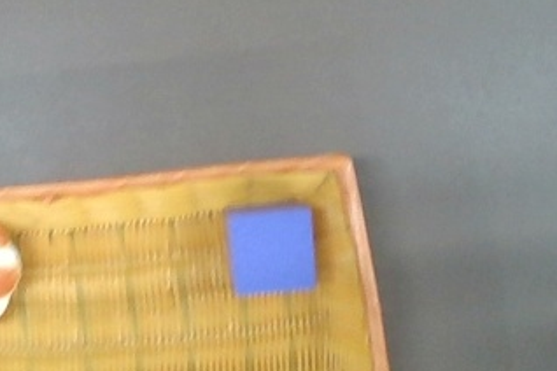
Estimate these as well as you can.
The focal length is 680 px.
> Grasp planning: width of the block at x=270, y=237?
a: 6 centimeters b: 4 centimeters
a: 6 centimeters
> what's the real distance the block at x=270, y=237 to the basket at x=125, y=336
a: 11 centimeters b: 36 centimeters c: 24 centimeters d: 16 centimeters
d: 16 centimeters
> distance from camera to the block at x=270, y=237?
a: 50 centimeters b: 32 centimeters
a: 50 centimeters
